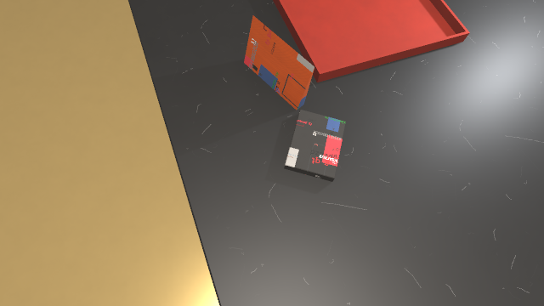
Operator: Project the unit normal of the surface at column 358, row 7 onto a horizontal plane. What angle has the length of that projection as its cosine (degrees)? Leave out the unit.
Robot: 90
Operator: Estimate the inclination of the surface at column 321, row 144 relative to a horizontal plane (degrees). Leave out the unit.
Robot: 0
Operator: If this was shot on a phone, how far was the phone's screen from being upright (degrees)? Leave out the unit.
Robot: 64
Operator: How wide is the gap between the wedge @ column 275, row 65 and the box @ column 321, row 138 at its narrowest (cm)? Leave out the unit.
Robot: 0.7
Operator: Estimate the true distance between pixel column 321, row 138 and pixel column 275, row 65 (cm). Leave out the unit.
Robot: 12.3
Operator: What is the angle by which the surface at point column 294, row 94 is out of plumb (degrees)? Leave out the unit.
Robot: 10
